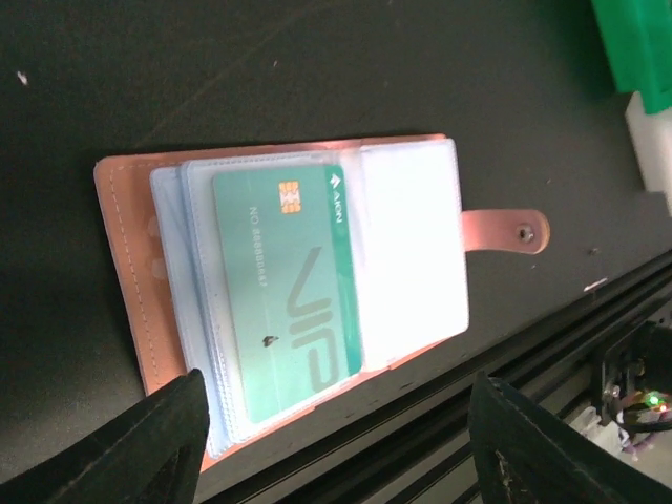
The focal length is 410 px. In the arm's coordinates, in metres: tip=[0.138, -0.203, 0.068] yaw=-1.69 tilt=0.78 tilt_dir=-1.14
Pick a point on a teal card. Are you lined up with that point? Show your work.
Teal card: pixel (289, 294)
Going straight down, the gripper lands at: (242, 347)
Error right in the image ≈ 0.017 m
Error up in the image ≈ 0.015 m
Image right, in the arm's axes = (cos(yaw), sin(yaw)) = (cos(-1.69), sin(-1.69)) = (-0.119, -0.993)
Image up, in the arm's axes = (-sin(yaw), cos(yaw)) = (0.993, -0.119)
Move = error right · image right + error up · image up = 0.017 · (-0.119, -0.993) + 0.015 · (0.993, -0.119) = (0.013, -0.019) m
New position = tip + move = (0.138, -0.203) + (0.013, -0.019) = (0.151, -0.222) m
Distance to move = √(0.013² + (-0.019)²) = 0.023 m
Lined up (within 0.02 m)? 0.023 ≥ 0.02, so no
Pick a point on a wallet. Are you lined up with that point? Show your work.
Wallet: pixel (121, 263)
Going straight down, the gripper lands at: (242, 347)
Error right in the image ≈ -0.034 m
Error up in the image ≈ 0.028 m
Image right, in the arm's axes = (cos(yaw), sin(yaw)) = (cos(-1.69), sin(-1.69)) = (-0.119, -0.993)
Image up, in the arm's axes = (-sin(yaw), cos(yaw)) = (0.993, -0.119)
Move = error right · image right + error up · image up = -0.034 · (-0.119, -0.993) + 0.028 · (0.993, -0.119) = (0.032, 0.030) m
New position = tip + move = (0.138, -0.203) + (0.032, 0.030) = (0.170, -0.173) m
Distance to move = √(0.032² + 0.030²) = 0.044 m
Lined up (within 0.02 m)? 0.044 ≥ 0.02, so no
